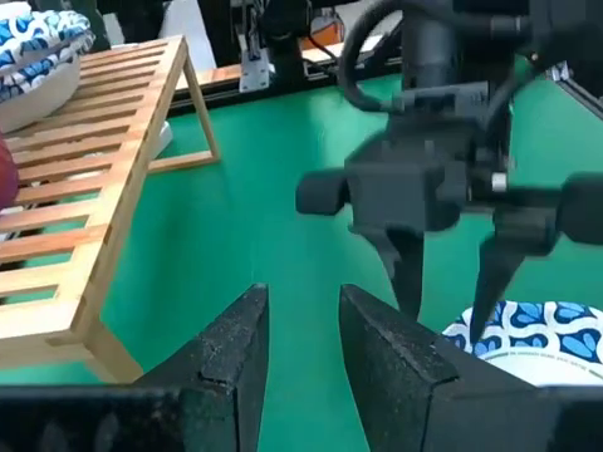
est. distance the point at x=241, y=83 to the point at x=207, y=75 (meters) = 0.116
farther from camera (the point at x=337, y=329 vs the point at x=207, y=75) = point at x=207, y=75
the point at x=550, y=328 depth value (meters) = 0.295
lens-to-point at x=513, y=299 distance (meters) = 0.352
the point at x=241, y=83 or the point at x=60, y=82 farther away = point at x=241, y=83
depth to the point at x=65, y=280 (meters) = 0.197
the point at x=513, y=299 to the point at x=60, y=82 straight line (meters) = 0.426
